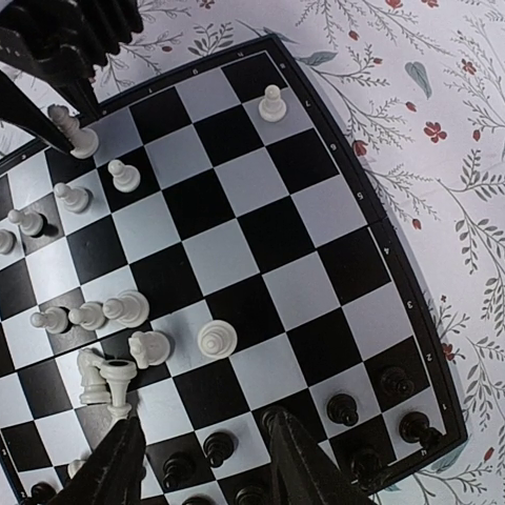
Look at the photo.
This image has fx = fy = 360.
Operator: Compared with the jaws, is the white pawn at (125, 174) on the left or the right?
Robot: Left
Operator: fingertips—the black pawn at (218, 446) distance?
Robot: 8.5cm
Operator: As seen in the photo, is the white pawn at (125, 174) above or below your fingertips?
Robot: Above
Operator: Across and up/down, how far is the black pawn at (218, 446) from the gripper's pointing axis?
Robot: Right by 0.8cm, down by 7.3cm
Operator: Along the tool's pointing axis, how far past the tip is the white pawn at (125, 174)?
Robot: 12.9cm
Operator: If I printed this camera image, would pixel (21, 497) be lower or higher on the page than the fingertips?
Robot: Lower
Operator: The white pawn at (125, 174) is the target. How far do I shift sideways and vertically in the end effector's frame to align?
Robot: Left by 4.2cm, up by 4.3cm
